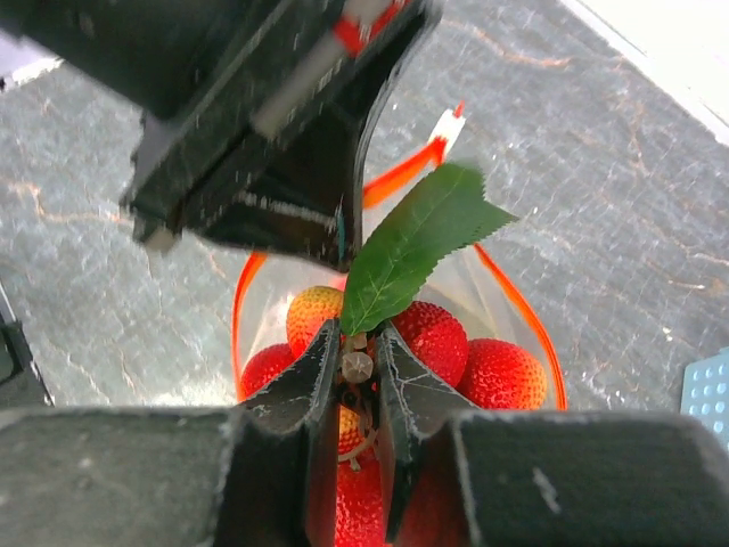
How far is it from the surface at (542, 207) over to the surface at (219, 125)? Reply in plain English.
Roughly 0.408 m in a straight line.
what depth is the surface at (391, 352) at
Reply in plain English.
It's about 0.111 m away.
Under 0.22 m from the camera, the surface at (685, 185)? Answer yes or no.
no
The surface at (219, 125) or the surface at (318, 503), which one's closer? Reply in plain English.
Looks like the surface at (318, 503).
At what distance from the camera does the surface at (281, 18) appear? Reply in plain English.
Roughly 0.087 m from the viewpoint.
